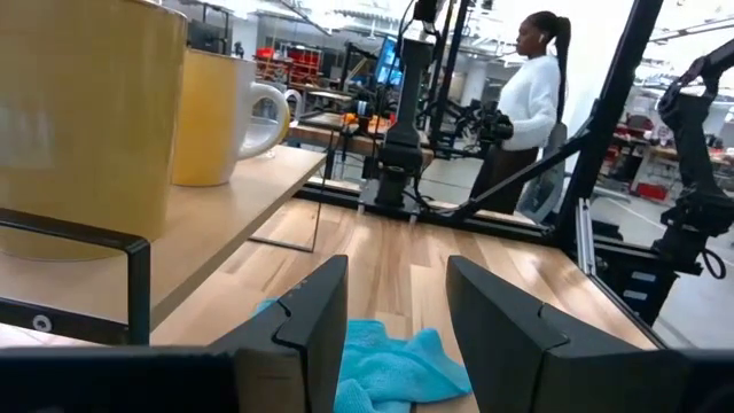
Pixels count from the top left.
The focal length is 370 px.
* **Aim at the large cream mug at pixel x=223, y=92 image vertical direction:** Up
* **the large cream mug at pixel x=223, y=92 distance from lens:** 0.27 metres
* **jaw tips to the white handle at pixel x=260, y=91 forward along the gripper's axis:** 0.21 metres
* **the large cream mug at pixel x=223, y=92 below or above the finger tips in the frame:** Above
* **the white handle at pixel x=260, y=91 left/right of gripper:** Left
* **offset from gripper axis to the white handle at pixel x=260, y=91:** 0.10 metres to the left / 0.04 metres up
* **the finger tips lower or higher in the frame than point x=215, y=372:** Higher
